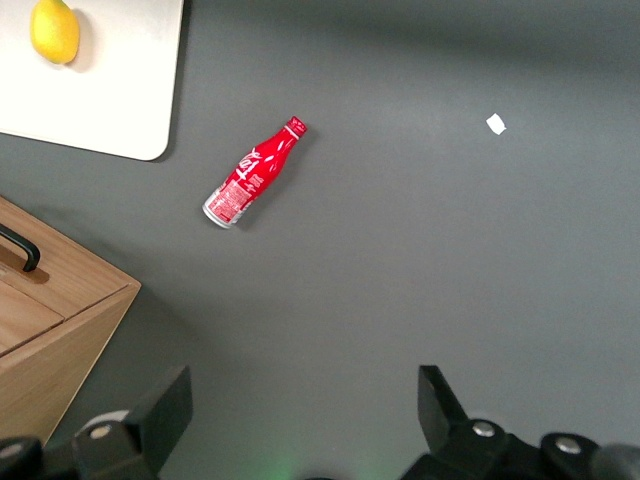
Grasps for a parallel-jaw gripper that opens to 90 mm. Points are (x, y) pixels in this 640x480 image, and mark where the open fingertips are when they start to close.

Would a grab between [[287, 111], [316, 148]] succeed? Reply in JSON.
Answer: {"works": false, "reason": "off_balance"}

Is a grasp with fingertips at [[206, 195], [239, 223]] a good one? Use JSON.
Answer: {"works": false, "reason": "off_balance"}

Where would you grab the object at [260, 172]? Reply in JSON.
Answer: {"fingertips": [[240, 154], [276, 188]]}

